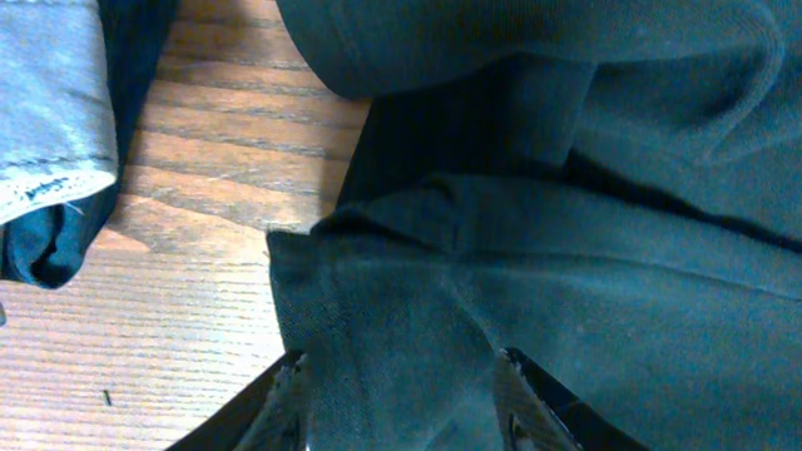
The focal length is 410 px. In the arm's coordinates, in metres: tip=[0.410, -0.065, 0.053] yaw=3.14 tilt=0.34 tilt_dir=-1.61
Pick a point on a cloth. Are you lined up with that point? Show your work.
Cloth: at (564, 224)
Where the gripper would land: (399, 301)
Gap right in the picture ~ 0.058 m
Gap up in the picture ~ 0.029 m
Picture right, in the arm's axes = (cos(yaw), sin(yaw)) = (cos(3.14), sin(3.14)) = (-1.000, 0.002)
Picture up, in the arm's axes = (-sin(yaw), cos(yaw)) = (-0.002, -1.000)
Move = gap right * picture right + gap up * picture up = 0.058 * (-1.000, 0.002) + 0.029 * (-0.002, -1.000) = (-0.058, -0.029) m
Goal = tip + move = (0.410, -0.065) + (-0.058, -0.029) = (0.352, -0.094) m
Length of the move = sqrt((-0.058)**2 + (-0.029)**2) = 0.065 m
Lined up (within 0.02 m)? 0.065 >= 0.02, so no
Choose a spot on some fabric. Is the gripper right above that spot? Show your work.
Fabric: at (57, 117)
Where the gripper would land: (399, 301)
Gap right in the picture ~ -0.065 m
Gap up in the picture ~ 0.056 m
Picture right, in the arm's axes = (cos(yaw), sin(yaw)) = (cos(3.14), sin(3.14)) = (-1.000, 0.002)
Picture up, in the arm's axes = (-sin(yaw), cos(yaw)) = (-0.002, -1.000)
Move = gap right * picture right + gap up * picture up = -0.065 * (-1.000, 0.002) + 0.056 * (-0.002, -1.000) = (0.065, -0.056) m
Goal = tip + move = (0.410, -0.065) + (0.065, -0.056) = (0.475, -0.121) m
Length of the move = sqrt(0.065**2 + (-0.056)**2) = 0.086 m
Lined up (within 0.02 m)? 0.086 >= 0.02, so no
